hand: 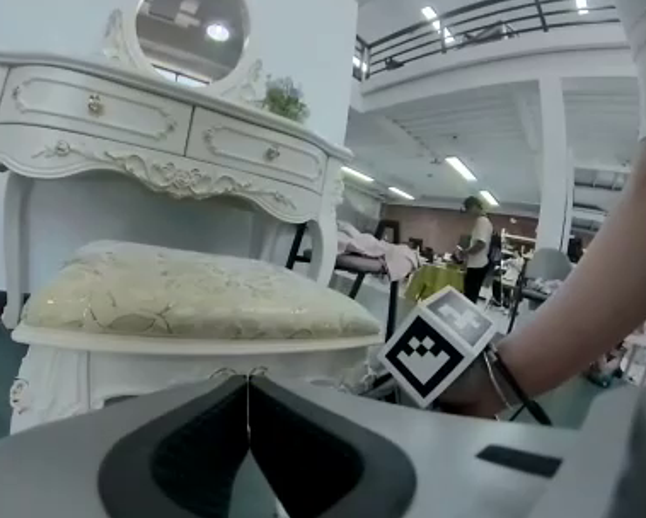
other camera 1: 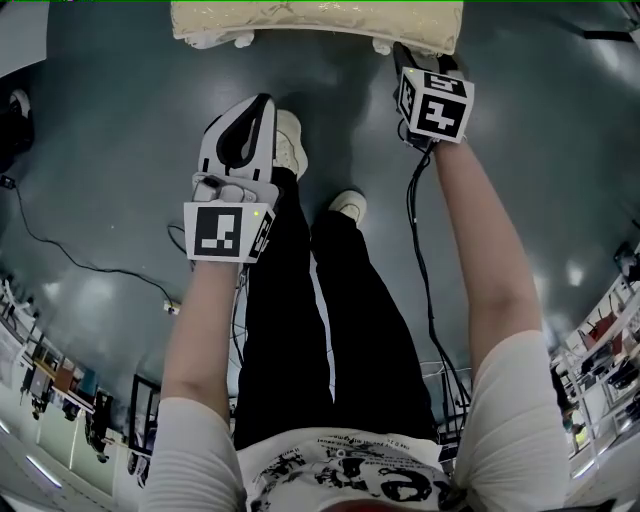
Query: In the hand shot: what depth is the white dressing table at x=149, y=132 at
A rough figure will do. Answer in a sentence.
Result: It's about 0.4 m away.
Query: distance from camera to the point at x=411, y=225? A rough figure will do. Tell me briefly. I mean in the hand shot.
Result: Maybe 7.3 m.
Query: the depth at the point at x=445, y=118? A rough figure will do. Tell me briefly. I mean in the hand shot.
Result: 3.4 m, roughly.
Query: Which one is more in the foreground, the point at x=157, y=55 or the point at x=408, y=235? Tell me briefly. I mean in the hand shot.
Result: The point at x=157, y=55.
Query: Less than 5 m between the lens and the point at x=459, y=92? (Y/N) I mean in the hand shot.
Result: Y.
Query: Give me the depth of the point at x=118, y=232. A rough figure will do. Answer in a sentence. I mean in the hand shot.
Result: That's 0.7 m.
